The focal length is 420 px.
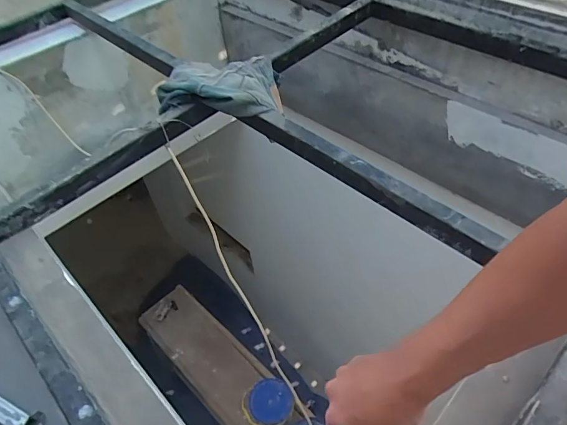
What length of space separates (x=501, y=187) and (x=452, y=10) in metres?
0.553

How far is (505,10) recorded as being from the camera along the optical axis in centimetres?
105.6

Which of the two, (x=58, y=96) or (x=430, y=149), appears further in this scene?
(x=58, y=96)

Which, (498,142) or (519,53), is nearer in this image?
(519,53)

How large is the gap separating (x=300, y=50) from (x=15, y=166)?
113.1 centimetres

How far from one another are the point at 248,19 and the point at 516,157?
1323 millimetres

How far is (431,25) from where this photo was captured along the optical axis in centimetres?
120.8

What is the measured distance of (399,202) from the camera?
81.1 centimetres

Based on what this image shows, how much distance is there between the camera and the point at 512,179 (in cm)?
129.7

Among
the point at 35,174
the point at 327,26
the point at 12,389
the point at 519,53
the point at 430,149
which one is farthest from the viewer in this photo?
the point at 35,174

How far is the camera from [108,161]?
971 millimetres

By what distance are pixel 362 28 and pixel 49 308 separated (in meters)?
1.219

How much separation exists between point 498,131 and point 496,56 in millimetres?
228

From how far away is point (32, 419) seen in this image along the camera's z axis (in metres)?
0.816

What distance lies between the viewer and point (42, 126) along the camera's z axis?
160.2 centimetres

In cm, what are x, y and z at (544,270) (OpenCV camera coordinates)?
(21.2, 4.7, 34.3)

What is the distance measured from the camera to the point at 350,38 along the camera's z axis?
4.799ft

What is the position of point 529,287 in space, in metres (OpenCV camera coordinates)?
(0.203, 0.062, 0.348)

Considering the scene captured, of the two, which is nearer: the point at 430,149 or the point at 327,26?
the point at 327,26

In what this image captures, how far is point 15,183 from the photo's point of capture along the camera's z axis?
1.581 meters

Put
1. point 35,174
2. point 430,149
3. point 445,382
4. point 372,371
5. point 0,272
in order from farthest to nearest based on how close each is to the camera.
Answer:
1. point 35,174
2. point 430,149
3. point 0,272
4. point 372,371
5. point 445,382

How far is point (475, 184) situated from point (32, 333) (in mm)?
1275

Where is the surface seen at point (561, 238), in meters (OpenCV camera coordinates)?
(0.220, 0.020, 0.334)
